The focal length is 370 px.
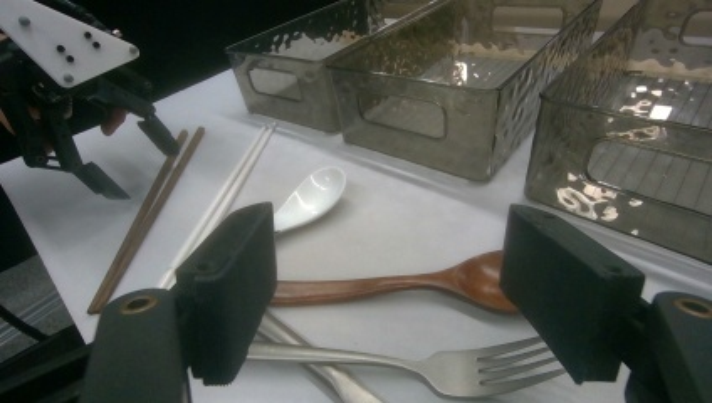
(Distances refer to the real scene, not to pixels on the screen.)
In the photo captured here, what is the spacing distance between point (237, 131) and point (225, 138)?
1.6 cm

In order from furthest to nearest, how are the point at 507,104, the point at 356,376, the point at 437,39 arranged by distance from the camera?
the point at 437,39
the point at 507,104
the point at 356,376

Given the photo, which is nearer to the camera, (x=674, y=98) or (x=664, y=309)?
(x=664, y=309)

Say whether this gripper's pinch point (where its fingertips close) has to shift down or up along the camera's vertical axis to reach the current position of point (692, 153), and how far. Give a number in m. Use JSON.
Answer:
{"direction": "up", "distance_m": 0.029}

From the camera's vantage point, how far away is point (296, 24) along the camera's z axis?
0.47 meters

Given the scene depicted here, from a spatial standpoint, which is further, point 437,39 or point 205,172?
point 437,39

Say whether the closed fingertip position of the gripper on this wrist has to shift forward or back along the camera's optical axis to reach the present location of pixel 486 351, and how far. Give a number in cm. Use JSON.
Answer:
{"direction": "forward", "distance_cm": 6.5}

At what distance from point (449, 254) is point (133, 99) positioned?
29.7 centimetres

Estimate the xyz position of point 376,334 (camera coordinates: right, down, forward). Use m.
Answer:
(0.012, 0.072, 0.197)

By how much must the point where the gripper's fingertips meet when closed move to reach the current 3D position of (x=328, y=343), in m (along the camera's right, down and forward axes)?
(-0.024, 0.070, 0.085)

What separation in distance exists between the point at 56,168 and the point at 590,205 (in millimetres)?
389

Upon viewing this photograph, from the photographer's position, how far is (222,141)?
400 millimetres

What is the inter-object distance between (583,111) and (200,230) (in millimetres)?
273

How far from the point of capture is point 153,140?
0.35 metres

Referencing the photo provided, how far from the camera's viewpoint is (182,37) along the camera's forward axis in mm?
967

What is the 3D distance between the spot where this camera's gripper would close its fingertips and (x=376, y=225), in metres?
0.15

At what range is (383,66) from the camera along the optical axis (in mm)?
395

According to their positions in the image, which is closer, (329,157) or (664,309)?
(664,309)

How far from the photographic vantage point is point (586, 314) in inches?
2.88

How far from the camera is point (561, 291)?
0.08m

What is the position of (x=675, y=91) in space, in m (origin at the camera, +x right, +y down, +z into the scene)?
(0.311, -0.107, 0.352)

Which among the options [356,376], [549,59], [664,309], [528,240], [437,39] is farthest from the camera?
[437,39]

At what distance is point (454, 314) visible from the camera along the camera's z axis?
0.20 m

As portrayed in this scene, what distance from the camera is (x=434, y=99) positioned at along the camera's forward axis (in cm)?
26.0

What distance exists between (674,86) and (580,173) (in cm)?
24.8

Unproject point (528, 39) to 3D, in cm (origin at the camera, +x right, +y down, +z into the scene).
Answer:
(20.9, -19.6, 43.8)

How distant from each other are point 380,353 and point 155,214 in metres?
0.23
